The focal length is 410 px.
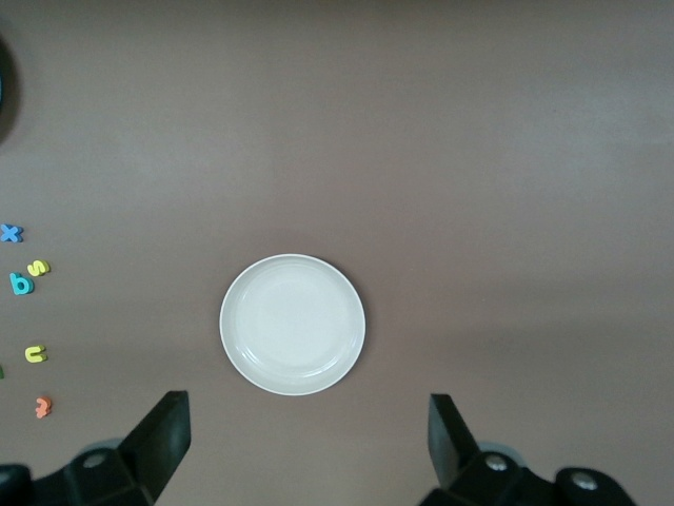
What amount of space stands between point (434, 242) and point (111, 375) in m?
0.510

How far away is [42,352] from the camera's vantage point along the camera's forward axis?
0.599 m

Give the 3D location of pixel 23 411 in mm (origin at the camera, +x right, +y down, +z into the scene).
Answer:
(-479, 238, 613)

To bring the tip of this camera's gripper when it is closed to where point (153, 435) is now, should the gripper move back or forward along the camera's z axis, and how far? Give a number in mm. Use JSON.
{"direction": "back", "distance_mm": 44}

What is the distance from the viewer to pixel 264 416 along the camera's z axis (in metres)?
0.598

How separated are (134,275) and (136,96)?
0.247 m

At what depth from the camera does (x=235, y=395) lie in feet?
1.955

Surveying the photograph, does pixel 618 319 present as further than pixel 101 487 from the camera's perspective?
Yes

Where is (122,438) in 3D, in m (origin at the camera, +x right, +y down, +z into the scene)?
(-0.329, 0.278, 0.612)

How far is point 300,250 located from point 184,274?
0.169 metres

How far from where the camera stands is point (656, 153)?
20.76 inches

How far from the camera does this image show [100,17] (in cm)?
53.6

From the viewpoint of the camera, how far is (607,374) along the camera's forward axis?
22.33 inches

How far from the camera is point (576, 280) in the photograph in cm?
55.3

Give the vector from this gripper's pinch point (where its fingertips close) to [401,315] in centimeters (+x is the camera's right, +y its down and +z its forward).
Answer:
(9.7, 2.5, 40.5)

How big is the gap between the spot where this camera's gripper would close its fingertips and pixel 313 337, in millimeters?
414

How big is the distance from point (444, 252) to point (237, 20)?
41.2cm

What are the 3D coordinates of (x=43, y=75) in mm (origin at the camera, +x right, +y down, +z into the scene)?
(-402, -243, 549)

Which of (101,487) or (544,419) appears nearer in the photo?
(101,487)

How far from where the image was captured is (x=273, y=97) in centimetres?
53.9

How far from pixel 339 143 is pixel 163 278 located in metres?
0.311

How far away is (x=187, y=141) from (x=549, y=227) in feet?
1.646

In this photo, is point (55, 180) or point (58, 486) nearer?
point (58, 486)

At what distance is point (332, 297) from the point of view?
0.564 metres

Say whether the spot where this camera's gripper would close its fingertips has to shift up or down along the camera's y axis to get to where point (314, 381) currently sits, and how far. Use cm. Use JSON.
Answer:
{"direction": "down", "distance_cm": 11.8}
